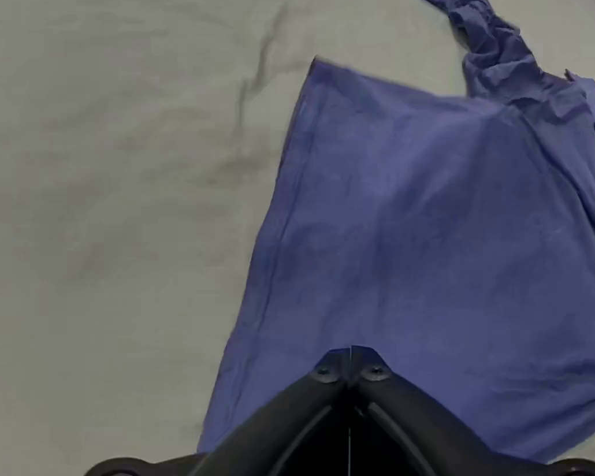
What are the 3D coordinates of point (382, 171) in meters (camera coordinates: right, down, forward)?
(0.064, -0.050, 0.238)

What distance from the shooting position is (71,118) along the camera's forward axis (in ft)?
0.800

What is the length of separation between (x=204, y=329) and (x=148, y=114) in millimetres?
180

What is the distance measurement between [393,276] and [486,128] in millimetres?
174

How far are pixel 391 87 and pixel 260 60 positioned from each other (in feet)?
0.411

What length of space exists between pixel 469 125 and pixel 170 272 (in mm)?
276

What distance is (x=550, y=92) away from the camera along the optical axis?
0.295 metres

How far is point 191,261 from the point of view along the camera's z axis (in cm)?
21.6

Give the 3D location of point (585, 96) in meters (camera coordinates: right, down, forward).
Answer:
(0.392, -0.189, 0.303)

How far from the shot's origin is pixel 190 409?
18.5 cm

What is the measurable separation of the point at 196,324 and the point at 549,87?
17.96 inches

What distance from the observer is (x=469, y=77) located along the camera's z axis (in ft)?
0.960

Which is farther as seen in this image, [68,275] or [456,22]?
[456,22]

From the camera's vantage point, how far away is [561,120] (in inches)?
11.18

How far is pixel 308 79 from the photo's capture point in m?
0.266

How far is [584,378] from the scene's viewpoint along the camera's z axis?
0.195 m

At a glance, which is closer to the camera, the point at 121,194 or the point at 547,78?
the point at 121,194

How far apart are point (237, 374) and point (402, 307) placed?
11.4cm

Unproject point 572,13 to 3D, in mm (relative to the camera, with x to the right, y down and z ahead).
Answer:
(613, -507, 442)

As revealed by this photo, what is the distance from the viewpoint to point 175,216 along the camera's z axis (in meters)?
0.225

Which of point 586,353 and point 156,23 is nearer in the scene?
point 586,353
